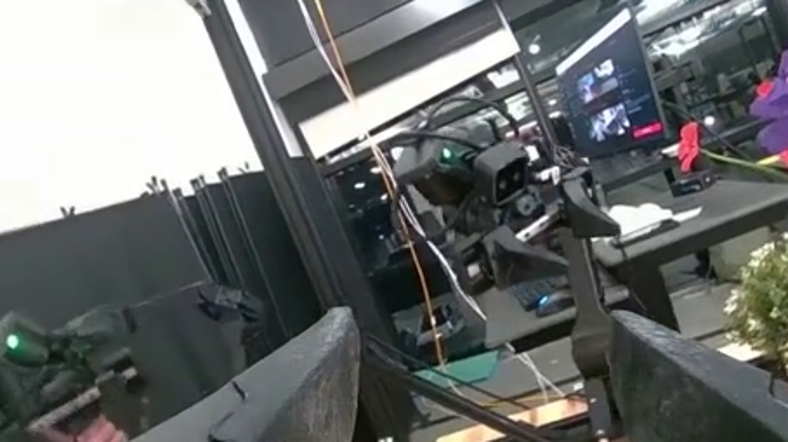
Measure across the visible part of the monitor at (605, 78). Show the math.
Actual span ~ 30.4 cm
Edges: (595, 34), (622, 151)
Span in pixels = sqrt((622 - 595)**2 + (151 - 34)**2) = 120 px
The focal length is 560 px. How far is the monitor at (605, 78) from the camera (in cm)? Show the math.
Distance from the camera = focal length * actual span / span in pixels = 560 * 30.4 / 120 = 141.9 cm
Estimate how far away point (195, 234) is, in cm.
270.2
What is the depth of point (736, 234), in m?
1.224
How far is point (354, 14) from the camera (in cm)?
358.2
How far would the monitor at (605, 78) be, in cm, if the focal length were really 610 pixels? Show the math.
Distance from the camera = focal length * actual span / span in pixels = 610 * 30.4 / 120 = 154.5 cm
